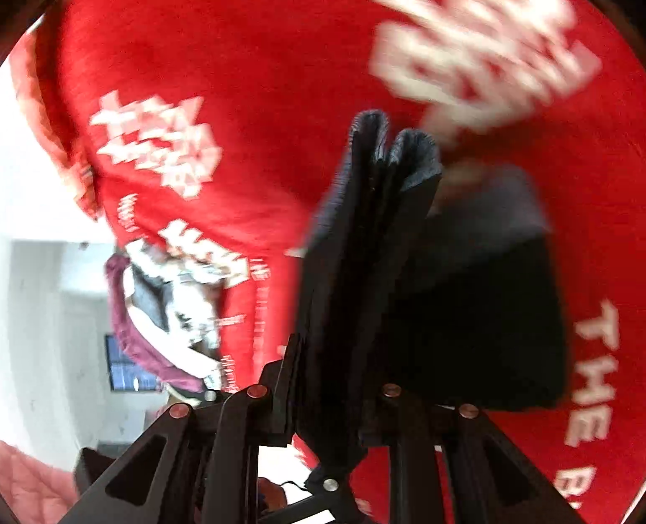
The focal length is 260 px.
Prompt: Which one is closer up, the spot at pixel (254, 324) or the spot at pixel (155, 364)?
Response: That would be the spot at pixel (254, 324).

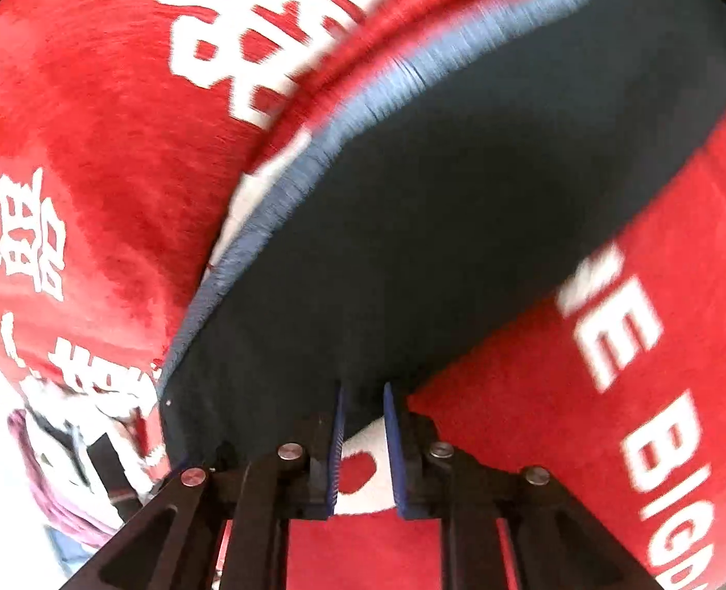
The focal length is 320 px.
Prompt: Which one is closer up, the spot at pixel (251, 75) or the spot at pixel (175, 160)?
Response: That would be the spot at pixel (251, 75).

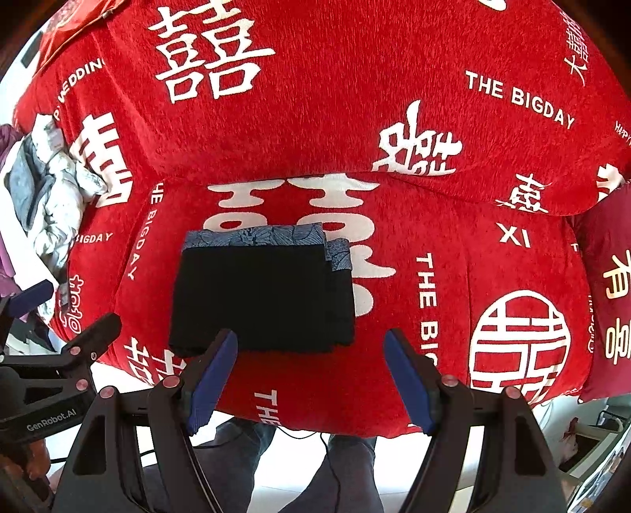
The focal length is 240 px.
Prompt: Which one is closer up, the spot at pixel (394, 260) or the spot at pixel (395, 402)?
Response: That would be the spot at pixel (395, 402).

